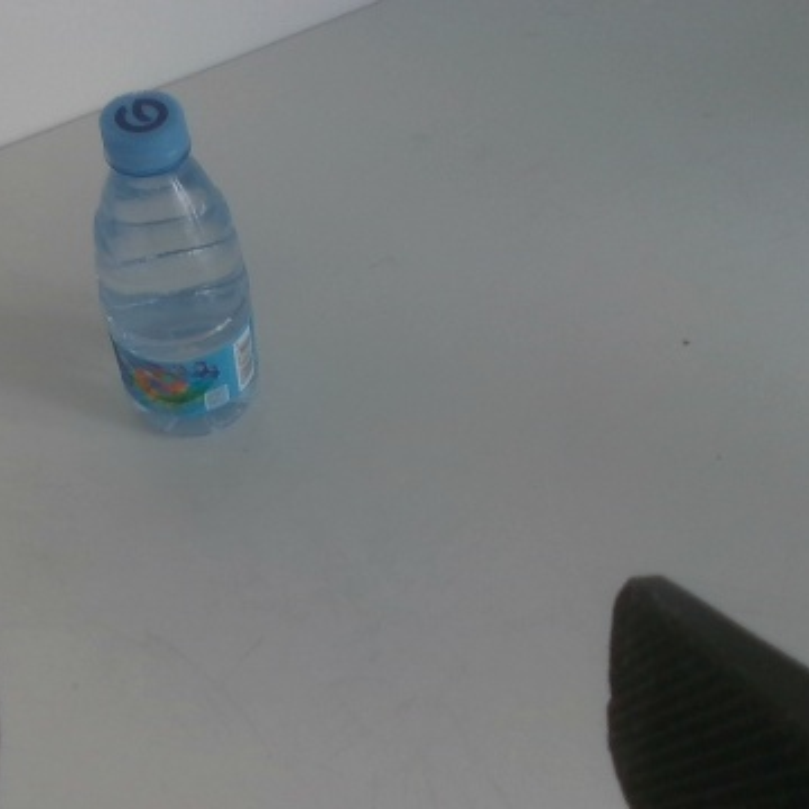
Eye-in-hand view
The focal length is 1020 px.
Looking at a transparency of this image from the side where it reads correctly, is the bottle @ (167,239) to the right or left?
left
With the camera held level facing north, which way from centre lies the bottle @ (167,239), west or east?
west
